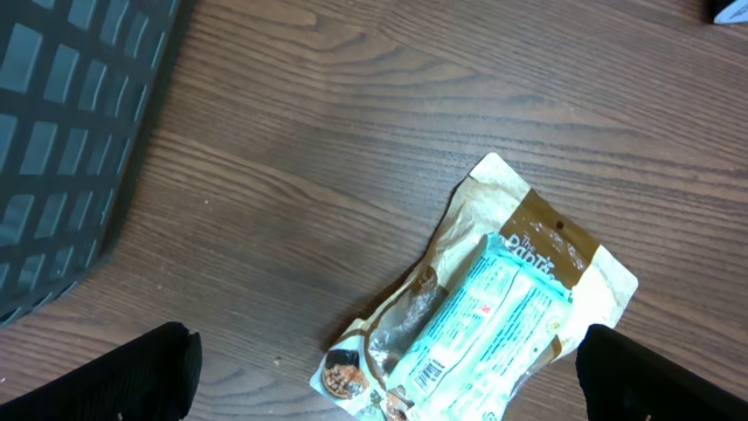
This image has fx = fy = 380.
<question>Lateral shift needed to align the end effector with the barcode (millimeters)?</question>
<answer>Right by 37 millimetres.</answer>
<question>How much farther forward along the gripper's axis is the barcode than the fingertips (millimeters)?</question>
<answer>About 110 millimetres.</answer>
